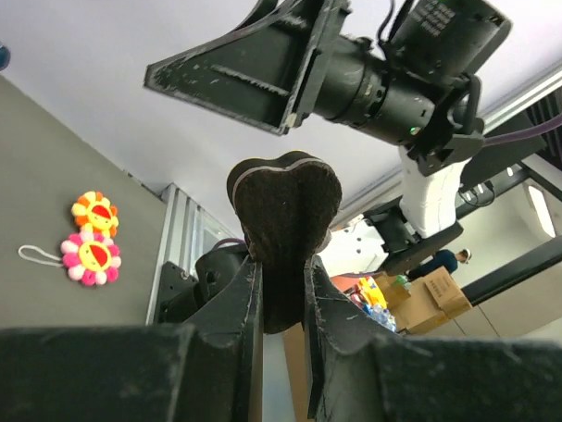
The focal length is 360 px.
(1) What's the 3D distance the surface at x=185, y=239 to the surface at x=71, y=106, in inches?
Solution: About 10.9 inches, straight-line.
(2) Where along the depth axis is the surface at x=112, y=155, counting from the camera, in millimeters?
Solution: 627 millimeters or so.
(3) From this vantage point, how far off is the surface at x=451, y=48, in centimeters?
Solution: It's about 24.5 centimeters away.
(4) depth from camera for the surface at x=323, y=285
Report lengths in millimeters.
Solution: Depth: 108 millimeters.
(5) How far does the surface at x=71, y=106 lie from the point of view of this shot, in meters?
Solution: Close to 0.567 meters.
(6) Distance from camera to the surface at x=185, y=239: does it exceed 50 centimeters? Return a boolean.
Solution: True
